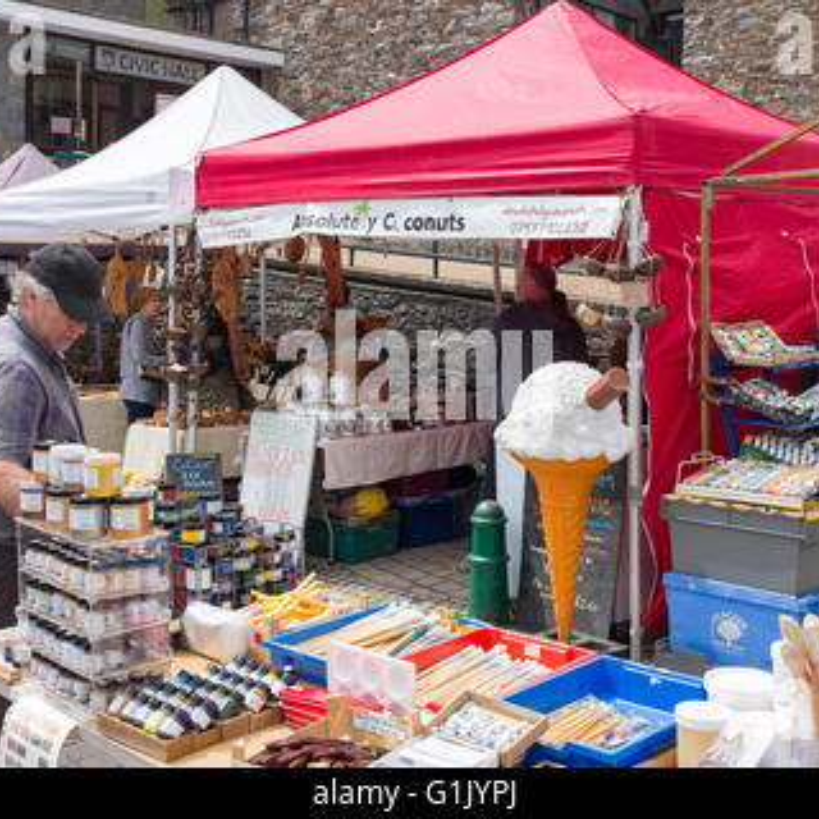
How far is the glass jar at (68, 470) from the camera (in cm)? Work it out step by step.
Endpoints: (69, 443), (69, 492)
Actual size ≈ 12.2 cm
Size in pixels = 492 - 443 = 49 px
Focal length ≈ 1080 px
Distance from the camera = focal length · actual size / size in pixels = 1080 · 12.2 / 49 = 268.9 cm
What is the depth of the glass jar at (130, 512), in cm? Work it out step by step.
Endpoints: (130, 493), (130, 538)
Actual size ≈ 11.2 cm
Size in pixels = 538 - 493 = 45 px
Distance from the camera = focal length · actual size / size in pixels = 1080 · 11.2 / 45 = 268.8 cm
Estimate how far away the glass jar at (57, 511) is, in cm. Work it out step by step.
Endpoints: (58, 491), (55, 530)
Actual size ≈ 9.8 cm
Size in pixels = √((58 - 55)² + (530 - 491)²) = 39 px
Distance from the camera = focal length · actual size / size in pixels = 1080 · 9.8 / 39 = 271.4 cm
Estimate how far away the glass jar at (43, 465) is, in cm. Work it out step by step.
Endpoints: (47, 440), (42, 483)
Actual size ≈ 11.4 cm
Size in pixels = √((47 - 42)² + (483 - 440)²) = 43 px
Distance from the camera = focal length · actual size / size in pixels = 1080 · 11.4 / 43 = 286.3 cm
